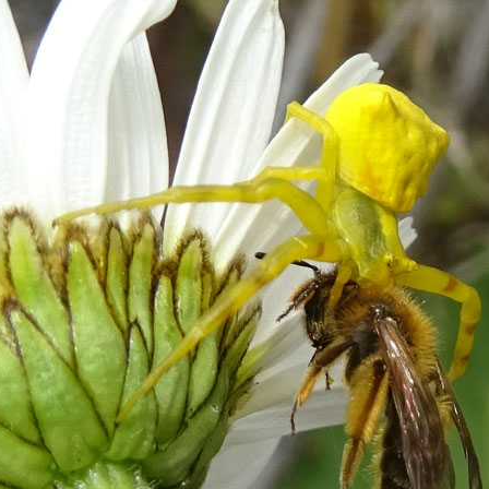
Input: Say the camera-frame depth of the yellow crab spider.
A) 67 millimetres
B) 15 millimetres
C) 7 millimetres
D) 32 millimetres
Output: A) 67 millimetres
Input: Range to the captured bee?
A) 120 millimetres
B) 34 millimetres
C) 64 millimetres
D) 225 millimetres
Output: C) 64 millimetres
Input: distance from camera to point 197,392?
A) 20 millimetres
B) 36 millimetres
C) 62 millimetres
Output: C) 62 millimetres
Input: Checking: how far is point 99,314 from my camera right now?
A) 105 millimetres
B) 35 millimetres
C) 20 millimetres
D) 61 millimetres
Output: D) 61 millimetres
